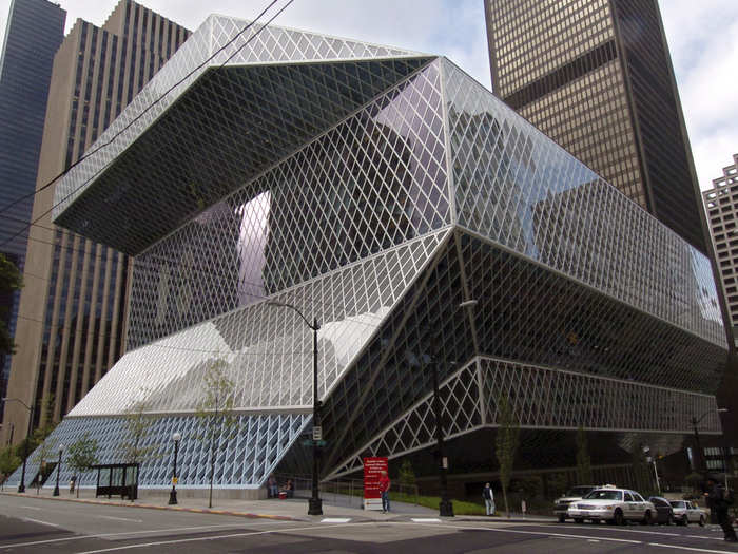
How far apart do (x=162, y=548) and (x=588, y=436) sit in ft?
146

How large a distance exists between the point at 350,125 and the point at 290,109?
17.1ft

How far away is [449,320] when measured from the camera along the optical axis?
121 feet

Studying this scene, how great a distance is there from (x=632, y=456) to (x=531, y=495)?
2671 cm

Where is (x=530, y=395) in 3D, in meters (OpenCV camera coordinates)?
(11.87, 8.66, 41.91)

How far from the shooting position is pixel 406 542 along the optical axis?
1356 cm

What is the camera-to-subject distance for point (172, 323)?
217 ft

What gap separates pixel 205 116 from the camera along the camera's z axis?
162 feet

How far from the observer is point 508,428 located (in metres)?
30.8

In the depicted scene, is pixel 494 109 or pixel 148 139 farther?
pixel 148 139

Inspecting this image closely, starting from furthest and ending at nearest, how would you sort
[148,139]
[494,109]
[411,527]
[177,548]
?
[148,139]
[494,109]
[411,527]
[177,548]

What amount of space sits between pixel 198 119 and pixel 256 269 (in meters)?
14.2

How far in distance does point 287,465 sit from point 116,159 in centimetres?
3952

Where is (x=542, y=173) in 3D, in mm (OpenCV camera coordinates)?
(15009, -8941, 49438)

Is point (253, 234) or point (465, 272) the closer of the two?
point (465, 272)

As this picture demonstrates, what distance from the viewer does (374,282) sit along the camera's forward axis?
3788 centimetres

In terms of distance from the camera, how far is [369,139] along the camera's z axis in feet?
141

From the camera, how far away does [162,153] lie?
55.4 m

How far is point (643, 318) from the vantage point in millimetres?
60250

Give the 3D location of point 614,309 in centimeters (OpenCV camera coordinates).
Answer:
(2345, 313, 5466)

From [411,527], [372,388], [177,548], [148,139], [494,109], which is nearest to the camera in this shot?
[177,548]

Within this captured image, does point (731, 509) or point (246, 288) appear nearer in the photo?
point (731, 509)

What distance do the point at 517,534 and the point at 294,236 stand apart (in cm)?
3681
